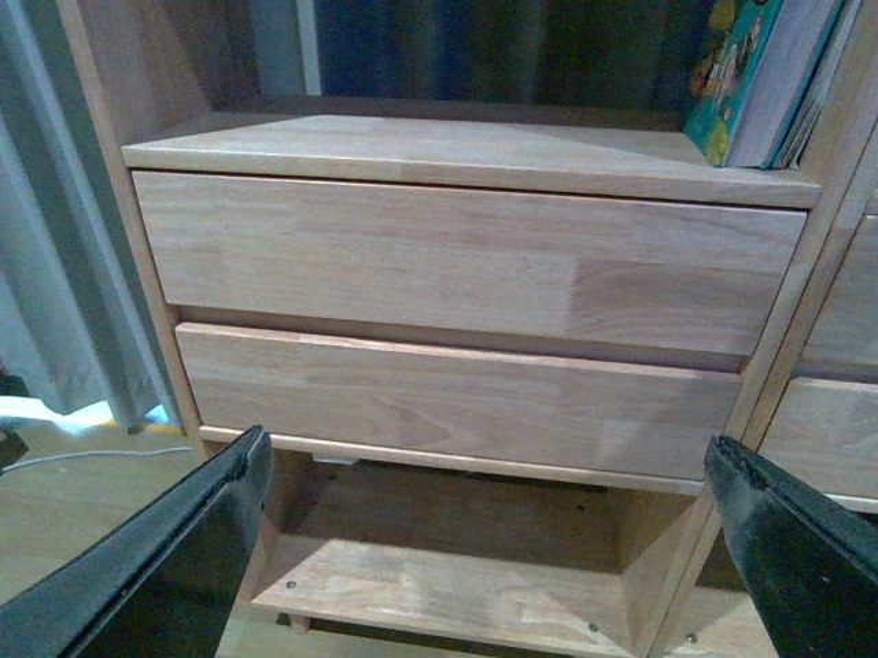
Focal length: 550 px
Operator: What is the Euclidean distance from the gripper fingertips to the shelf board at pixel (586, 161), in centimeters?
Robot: It measures 38.6 cm.
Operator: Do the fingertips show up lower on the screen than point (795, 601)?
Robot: No.
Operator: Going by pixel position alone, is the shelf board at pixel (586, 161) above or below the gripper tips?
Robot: The shelf board at pixel (586, 161) appears above the gripper tips in the image.
